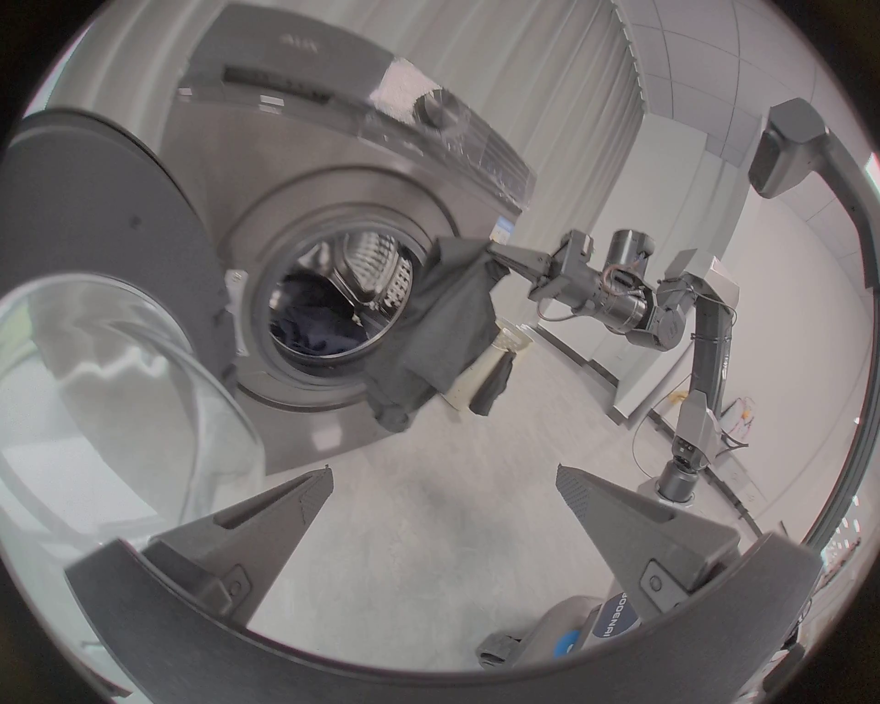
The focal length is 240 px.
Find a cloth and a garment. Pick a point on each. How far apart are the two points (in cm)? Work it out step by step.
Cloth: pixel (444, 328), depth: about 27.9 cm
Garment: pixel (493, 387), depth: about 87.1 cm
Gap across the image: about 25.3 cm
Depth gap = 87.1 - 27.9 = 59.2 cm
Total distance = sqrt(gap across the image^2 + depth gap^2) = sqrt(25.3^2 + 59.2^2) = 64.4 cm
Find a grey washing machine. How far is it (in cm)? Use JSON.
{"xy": [319, 157], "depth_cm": 20.1}
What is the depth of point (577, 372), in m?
2.172
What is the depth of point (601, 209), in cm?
184.2
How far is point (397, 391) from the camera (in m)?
0.309
